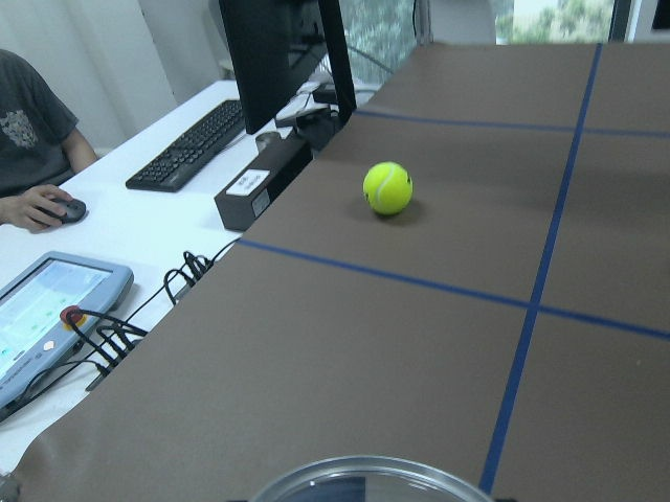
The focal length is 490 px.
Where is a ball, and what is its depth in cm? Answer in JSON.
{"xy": [387, 183], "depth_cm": 64.4}
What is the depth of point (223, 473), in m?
0.421
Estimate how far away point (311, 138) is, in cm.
103.7
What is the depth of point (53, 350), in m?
0.677
